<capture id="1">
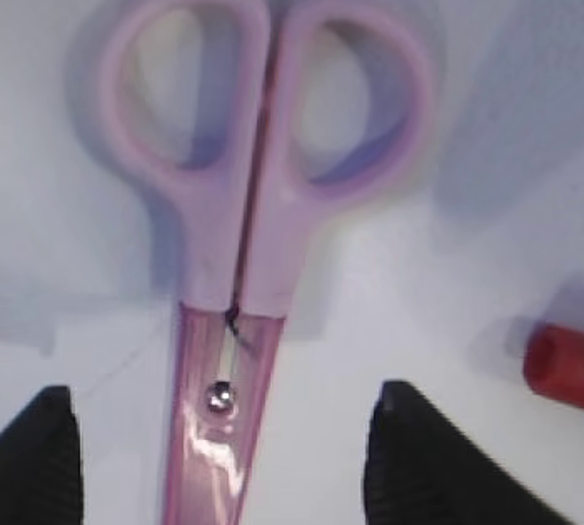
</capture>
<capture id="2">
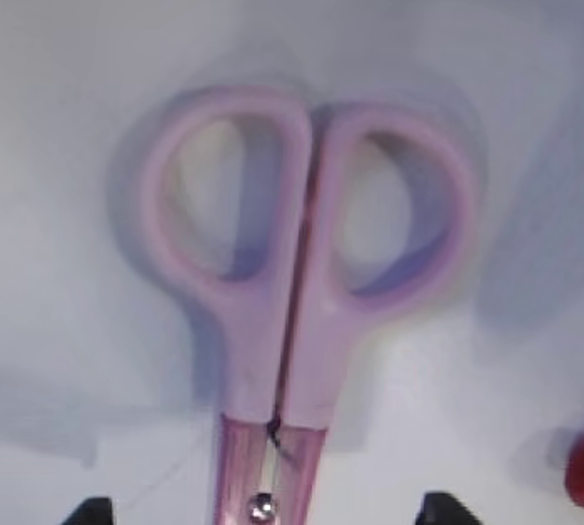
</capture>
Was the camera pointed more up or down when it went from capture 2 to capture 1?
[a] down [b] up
a
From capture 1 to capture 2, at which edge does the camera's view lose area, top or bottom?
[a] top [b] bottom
b
